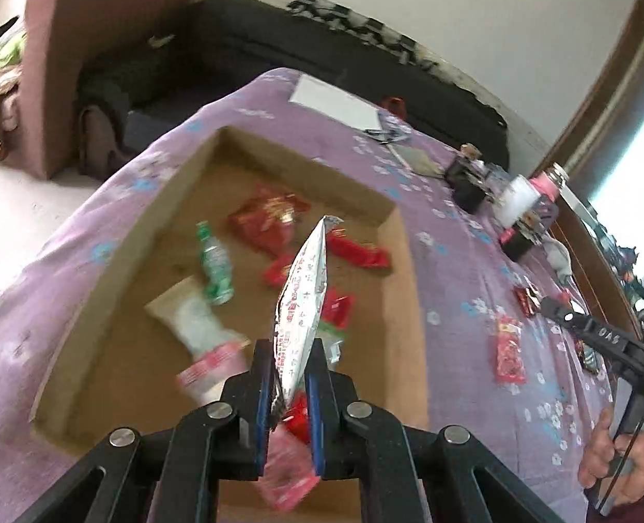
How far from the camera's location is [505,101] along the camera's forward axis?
58.87 inches

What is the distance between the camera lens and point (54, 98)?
0.752 metres

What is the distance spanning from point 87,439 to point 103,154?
52.42 inches

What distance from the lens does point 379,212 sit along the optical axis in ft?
1.130

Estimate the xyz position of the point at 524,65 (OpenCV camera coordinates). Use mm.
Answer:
(1225, -1131, 1323)

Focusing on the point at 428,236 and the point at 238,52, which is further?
the point at 238,52

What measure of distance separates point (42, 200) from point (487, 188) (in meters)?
1.499

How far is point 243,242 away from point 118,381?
0.468ft

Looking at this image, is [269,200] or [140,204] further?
[269,200]

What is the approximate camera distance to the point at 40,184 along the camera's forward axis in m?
0.940

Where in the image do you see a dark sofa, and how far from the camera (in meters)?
[303,56], 1.274 meters

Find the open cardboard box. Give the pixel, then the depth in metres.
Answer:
(179,196), 0.230 metres

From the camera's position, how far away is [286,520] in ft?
0.352

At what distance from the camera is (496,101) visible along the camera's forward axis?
59.18 inches

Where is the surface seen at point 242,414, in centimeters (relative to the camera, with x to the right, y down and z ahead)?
(-2.0, 3.9, 7.3)

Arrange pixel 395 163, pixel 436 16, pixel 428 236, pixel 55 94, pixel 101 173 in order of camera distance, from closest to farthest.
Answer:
pixel 428 236
pixel 395 163
pixel 55 94
pixel 101 173
pixel 436 16

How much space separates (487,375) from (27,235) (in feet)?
4.490

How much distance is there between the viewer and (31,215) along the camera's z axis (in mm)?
847

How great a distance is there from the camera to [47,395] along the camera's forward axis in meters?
0.092
